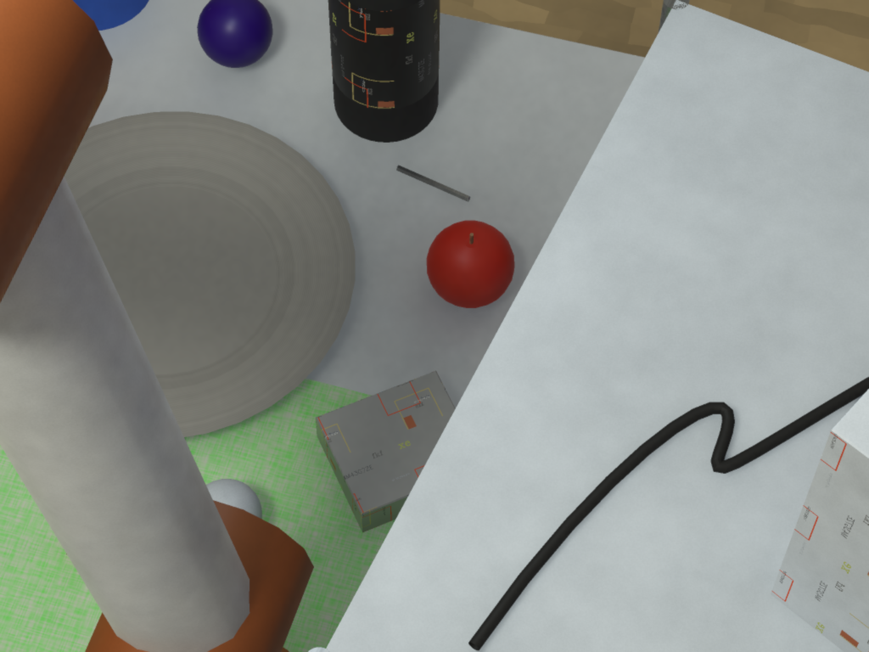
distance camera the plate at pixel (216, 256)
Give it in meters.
Around 1.48 meters

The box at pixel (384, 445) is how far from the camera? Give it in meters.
Around 1.38 meters

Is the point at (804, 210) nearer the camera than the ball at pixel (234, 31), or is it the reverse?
The point at (804, 210)

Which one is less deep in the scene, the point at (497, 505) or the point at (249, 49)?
The point at (497, 505)

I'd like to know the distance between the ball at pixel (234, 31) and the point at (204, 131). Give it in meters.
Around 0.07 meters

